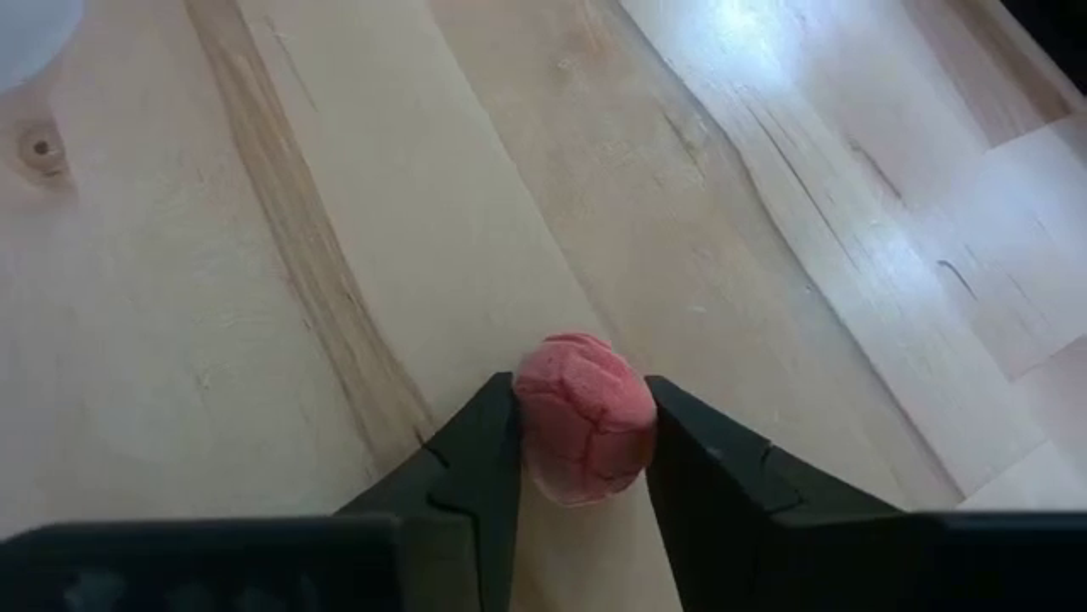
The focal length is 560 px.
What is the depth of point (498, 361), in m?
0.112
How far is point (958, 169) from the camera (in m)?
0.151
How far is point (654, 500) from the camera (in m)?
0.096
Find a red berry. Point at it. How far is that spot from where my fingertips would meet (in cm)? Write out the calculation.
Where the fingertips would meet: pixel (594, 398), depth: about 10.9 cm
Red berry: pixel (581, 417), depth: about 8.8 cm
Forward = object depth - fingertip depth = 8.8 - 10.9 = -2.1 cm
Right of the fingertips: about -0.4 cm
Down from the fingertips: about -0.1 cm
Distance = sqrt(forward^2 + right^2 + down^2) = sqrt((-2.1)^2 + (-0.4)^2 + (-0.1)^2) = 2.1 cm
